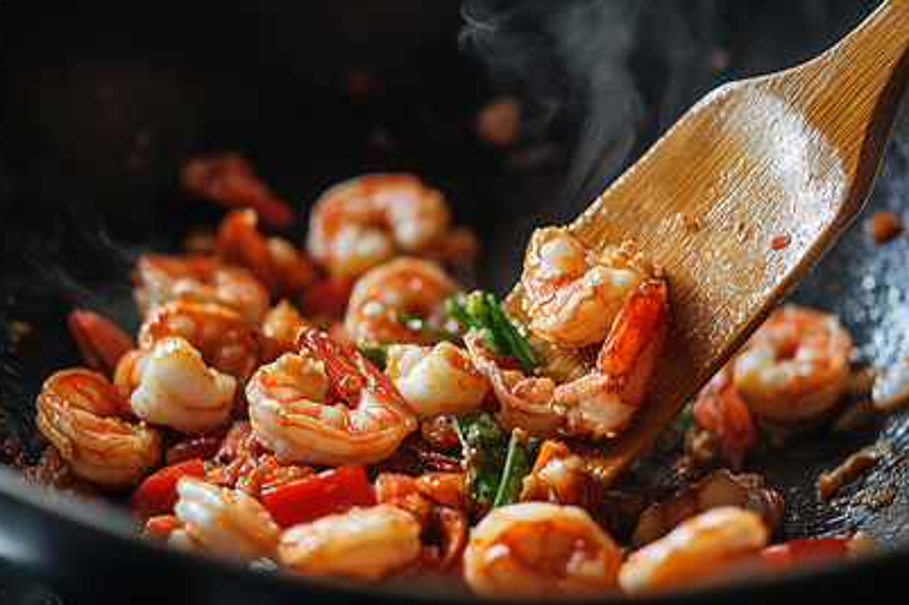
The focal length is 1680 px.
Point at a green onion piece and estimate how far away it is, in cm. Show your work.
Position in the image: (493, 327)
Edge pixels: (447, 300), (540, 365)
Size in pixels = sqrt((540 - 447)**2 + (365 - 300)**2) = 113 px
True size ~ 3.4 cm
Depth = focal length * true size / size in pixels = 1680 * 3.4 / 113 = 50.5 cm
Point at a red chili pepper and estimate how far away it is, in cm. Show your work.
Position in the image: (320, 495)
Edge pixels: (268, 508), (370, 483)
Size in pixels = sqrt((370 - 268)**2 + (508 - 483)**2) = 105 px
True size ~ 2.8 cm
Depth = focal length * true size / size in pixels = 1680 * 2.8 / 105 = 44.8 cm
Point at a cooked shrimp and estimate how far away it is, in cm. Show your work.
Position in the image: (592, 388)
Edge pixels: (502, 424), (665, 331)
Size in pixels = sqrt((665 - 502)**2 + (424 - 331)**2) = 188 px
True size ~ 5.3 cm
Depth = focal length * true size / size in pixels = 1680 * 5.3 / 188 = 47.4 cm
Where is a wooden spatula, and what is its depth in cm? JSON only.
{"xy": [778, 171], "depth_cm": 49.3}
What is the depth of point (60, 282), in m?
0.531
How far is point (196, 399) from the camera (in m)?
0.483
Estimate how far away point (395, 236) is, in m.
0.583
